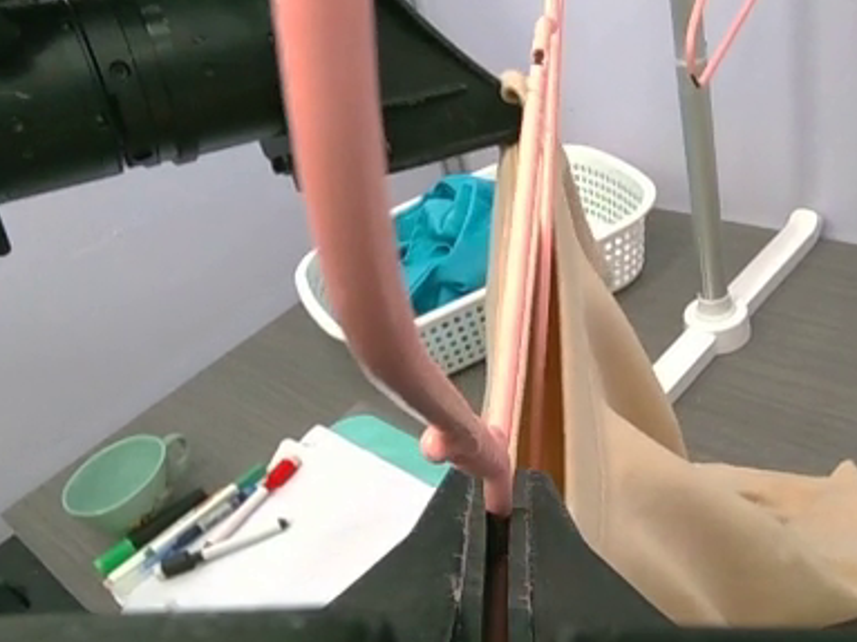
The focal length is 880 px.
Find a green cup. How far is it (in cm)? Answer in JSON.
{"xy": [121, 482], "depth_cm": 77.3}
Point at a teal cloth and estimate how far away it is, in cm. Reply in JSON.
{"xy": [444, 233], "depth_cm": 84.0}
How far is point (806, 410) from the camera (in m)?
0.69
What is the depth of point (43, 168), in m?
0.27
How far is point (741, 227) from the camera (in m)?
0.93
